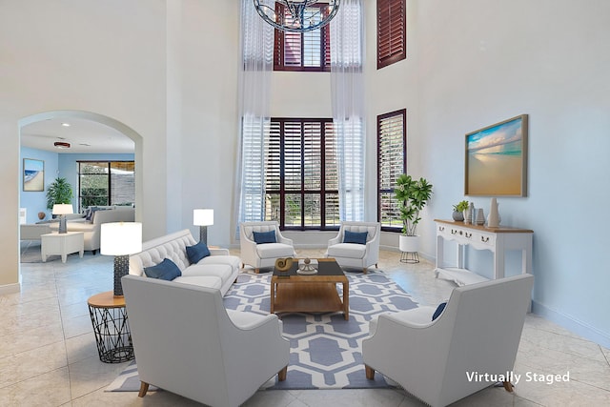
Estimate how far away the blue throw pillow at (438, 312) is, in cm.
202.5
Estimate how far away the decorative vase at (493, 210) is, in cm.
400.8
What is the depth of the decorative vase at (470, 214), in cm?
456.6
